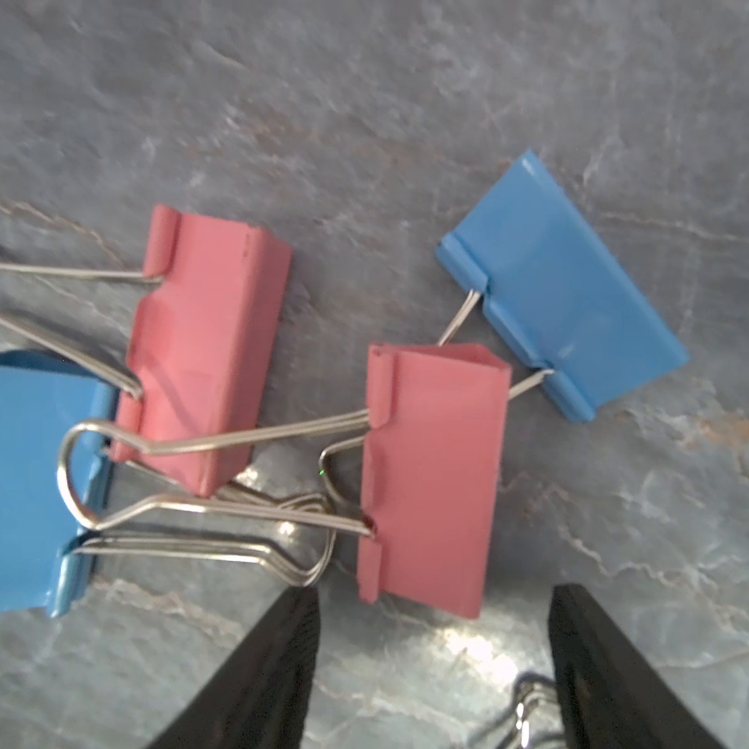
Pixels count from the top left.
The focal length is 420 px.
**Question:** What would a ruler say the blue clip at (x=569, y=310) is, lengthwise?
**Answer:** It comes to about 5.0cm.

